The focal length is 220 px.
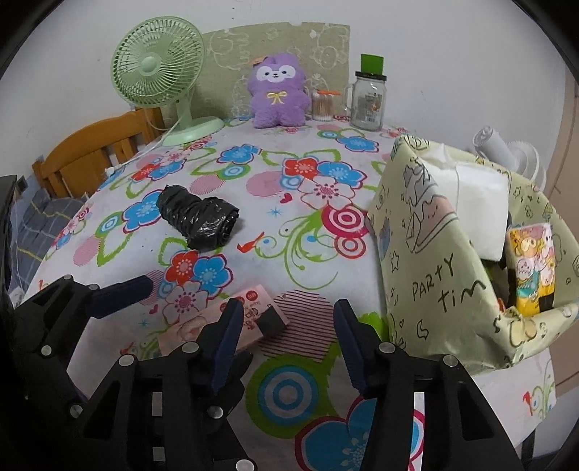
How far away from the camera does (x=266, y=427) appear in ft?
0.336

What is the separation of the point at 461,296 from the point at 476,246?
101 mm

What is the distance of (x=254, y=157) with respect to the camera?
339mm

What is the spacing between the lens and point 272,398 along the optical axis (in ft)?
0.380

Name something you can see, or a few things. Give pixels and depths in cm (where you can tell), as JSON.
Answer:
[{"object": "yellow packet", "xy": [532, 275]}, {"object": "white tissue pack", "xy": [478, 196]}, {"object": "wooden chair", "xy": [91, 152]}, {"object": "paper-wrapped box", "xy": [434, 261], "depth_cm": 8.4}, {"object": "purple plush toy", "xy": [277, 91], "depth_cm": 40.3}, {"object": "glass jar", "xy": [367, 101]}]

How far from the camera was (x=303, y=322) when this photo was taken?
0.152 m

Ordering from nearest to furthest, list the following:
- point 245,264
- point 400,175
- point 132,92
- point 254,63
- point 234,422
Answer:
point 234,422 → point 400,175 → point 245,264 → point 132,92 → point 254,63

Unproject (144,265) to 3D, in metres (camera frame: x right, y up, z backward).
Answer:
(-0.145, -0.017, -0.193)

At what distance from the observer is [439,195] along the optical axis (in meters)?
0.085

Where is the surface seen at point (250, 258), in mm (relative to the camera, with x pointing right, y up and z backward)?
(-33, -9, -195)

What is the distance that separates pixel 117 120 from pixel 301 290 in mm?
794

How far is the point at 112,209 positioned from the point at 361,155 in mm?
420

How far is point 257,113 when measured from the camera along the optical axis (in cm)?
43.1

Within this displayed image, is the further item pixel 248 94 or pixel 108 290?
pixel 248 94

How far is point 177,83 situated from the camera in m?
0.317

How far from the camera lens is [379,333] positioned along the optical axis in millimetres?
142

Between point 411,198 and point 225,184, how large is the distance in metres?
0.237

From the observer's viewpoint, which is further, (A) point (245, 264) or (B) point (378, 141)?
(B) point (378, 141)
